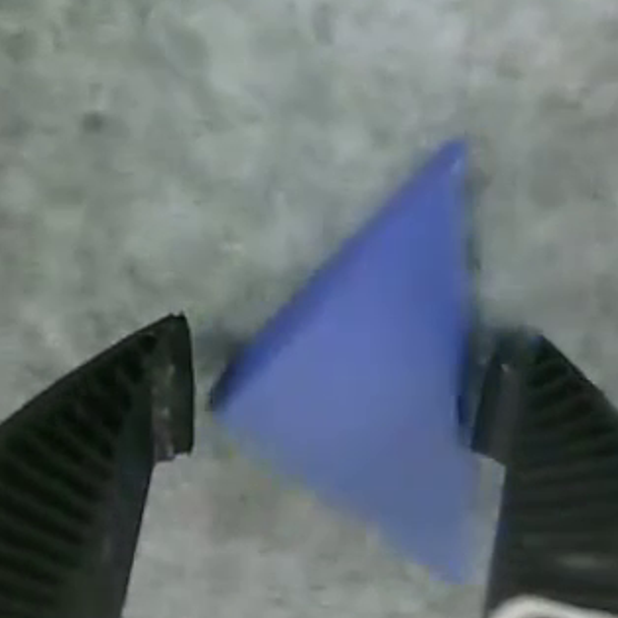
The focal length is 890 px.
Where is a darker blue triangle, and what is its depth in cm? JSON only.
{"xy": [372, 355], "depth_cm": 11.9}
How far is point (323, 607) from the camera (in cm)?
14.7
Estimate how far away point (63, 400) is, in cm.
10.4
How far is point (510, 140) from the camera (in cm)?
10.9
